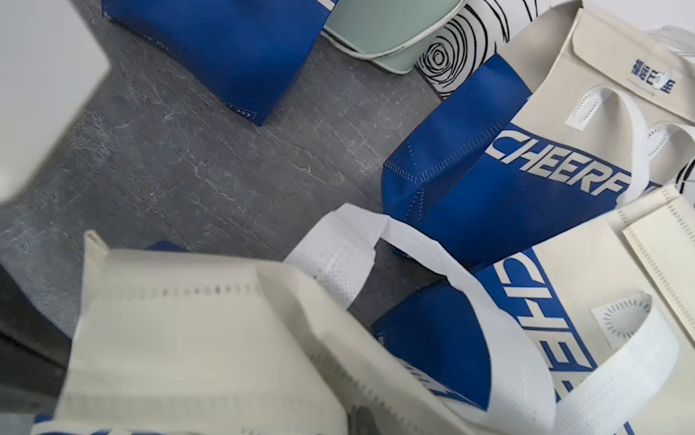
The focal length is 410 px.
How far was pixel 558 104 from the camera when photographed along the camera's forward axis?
0.296 m

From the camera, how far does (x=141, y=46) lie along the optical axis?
41.1 centimetres

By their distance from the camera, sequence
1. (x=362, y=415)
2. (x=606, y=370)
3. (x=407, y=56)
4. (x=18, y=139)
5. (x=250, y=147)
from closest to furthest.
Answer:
(x=18, y=139), (x=362, y=415), (x=606, y=370), (x=250, y=147), (x=407, y=56)

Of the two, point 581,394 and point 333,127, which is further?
point 333,127

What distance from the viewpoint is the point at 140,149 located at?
1.220ft

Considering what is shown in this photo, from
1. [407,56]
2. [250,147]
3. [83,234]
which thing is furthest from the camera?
[407,56]

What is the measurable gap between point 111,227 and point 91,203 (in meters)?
0.025

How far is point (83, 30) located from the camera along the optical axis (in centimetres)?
5.9

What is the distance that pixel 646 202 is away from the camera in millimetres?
234

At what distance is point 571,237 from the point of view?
0.839 feet

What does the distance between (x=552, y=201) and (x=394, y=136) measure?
218mm

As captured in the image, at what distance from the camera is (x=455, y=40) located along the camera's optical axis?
60.0 centimetres

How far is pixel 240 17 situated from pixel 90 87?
313mm

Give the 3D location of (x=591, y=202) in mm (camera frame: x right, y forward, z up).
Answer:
(224, 379, 14)

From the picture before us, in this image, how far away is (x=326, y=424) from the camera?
0.285ft

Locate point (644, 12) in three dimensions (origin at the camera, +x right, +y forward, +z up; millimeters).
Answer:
(334, 452, 216)

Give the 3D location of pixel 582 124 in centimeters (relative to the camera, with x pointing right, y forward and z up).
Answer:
(18.4, 31.9, 6.8)

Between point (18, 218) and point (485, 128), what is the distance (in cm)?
38.4

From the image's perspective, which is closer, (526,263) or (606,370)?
(606,370)

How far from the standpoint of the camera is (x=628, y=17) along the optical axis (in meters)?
0.462

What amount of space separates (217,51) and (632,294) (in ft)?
1.166

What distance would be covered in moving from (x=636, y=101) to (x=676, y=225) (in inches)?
4.82
